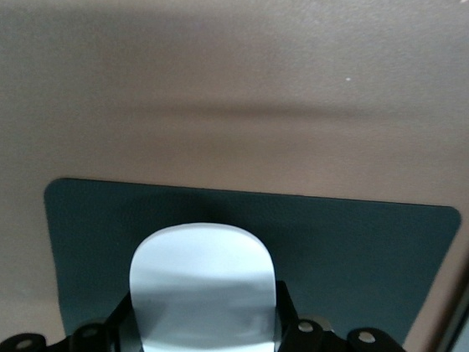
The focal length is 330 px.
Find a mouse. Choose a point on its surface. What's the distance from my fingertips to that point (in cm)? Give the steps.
Where the fingertips would meet: at (210, 295), depth ≈ 16.4 cm
Mouse: at (203, 282), depth ≈ 12.7 cm
Forward = object depth - fingertip depth = 12.7 - 16.4 = -3.7 cm
Right of the fingertips ≈ 0.0 cm
Down from the fingertips ≈ -1.9 cm
Straight-line distance = √(forward² + right² + down²) = √((-3.7)² + 0.0² + (-1.9)²) = 4.2 cm
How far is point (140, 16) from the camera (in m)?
0.121
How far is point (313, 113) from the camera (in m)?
0.140
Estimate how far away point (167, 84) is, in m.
0.132
